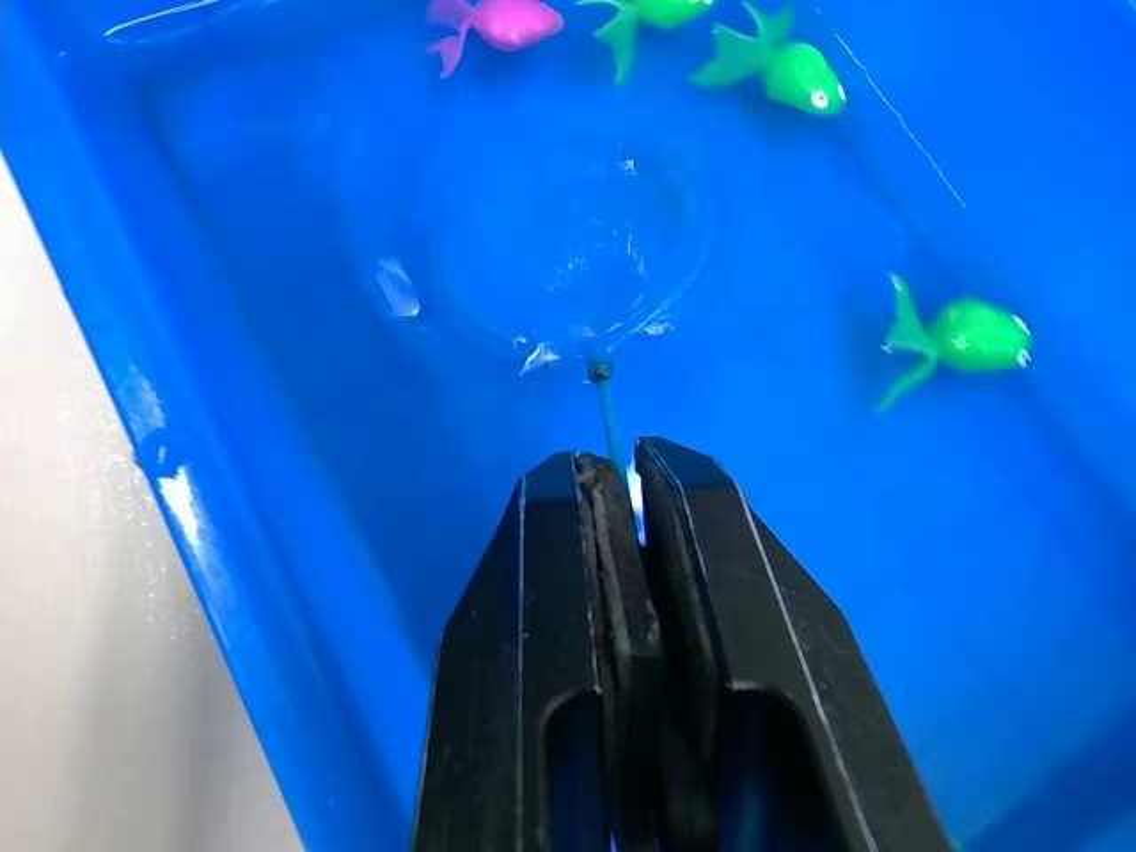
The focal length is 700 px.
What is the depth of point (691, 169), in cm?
18.2
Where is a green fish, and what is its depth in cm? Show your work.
Position in the image: (971, 336)
Edges: (887, 342), (1030, 356)
Size in the image = sqrt((1030 - 887)^2 + (356 - 342)^2) = 144 px
True size: about 3.4 cm
Distance = focal length * true size / size in the image = 700 * 3.4 / 144 = 16.5 cm
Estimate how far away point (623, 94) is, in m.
0.183
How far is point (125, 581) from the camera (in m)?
0.154
